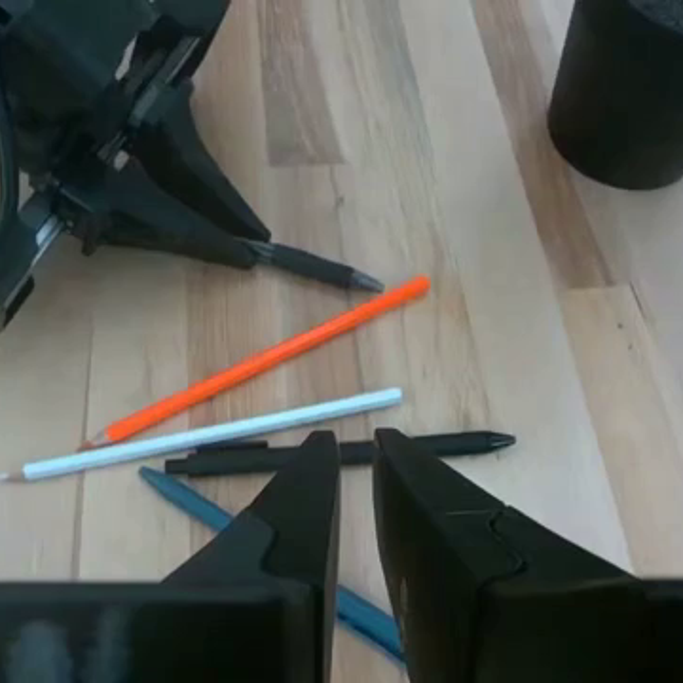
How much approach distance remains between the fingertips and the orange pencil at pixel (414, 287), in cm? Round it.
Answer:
19cm
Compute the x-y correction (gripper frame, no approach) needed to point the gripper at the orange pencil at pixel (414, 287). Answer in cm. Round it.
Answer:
Right 5cm / down 2cm
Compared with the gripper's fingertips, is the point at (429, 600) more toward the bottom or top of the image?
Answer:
Bottom
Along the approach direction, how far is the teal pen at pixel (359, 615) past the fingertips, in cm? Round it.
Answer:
9cm
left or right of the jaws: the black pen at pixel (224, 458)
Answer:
Left
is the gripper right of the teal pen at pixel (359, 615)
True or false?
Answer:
False
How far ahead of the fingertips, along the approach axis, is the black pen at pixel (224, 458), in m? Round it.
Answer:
0.13m
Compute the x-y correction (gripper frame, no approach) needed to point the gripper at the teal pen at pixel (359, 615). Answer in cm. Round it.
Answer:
Right 1cm / down 12cm
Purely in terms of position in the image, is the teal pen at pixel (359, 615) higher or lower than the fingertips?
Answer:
Lower
